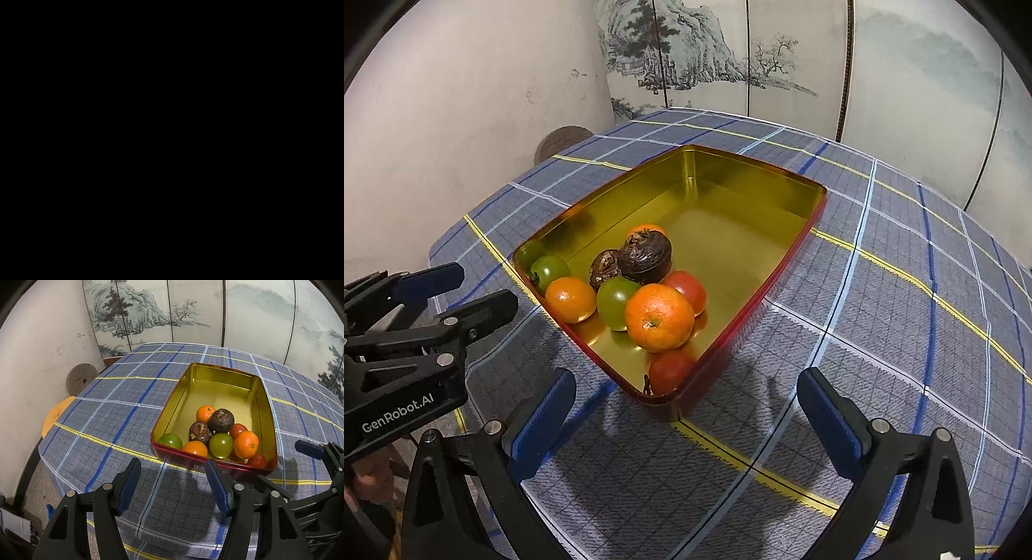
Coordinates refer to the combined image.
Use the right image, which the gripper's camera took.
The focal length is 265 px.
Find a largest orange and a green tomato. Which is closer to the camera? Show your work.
Largest orange: at (661, 317), depth ~ 14.1 cm
Green tomato: at (617, 302), depth ~ 16.7 cm
Compare the depths: 14.1 < 16.7
Closer: largest orange
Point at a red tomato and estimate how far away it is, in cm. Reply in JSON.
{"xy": [671, 371], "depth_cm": 13.9}
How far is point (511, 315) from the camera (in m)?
0.120
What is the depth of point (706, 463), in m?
0.129
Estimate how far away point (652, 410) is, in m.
0.125
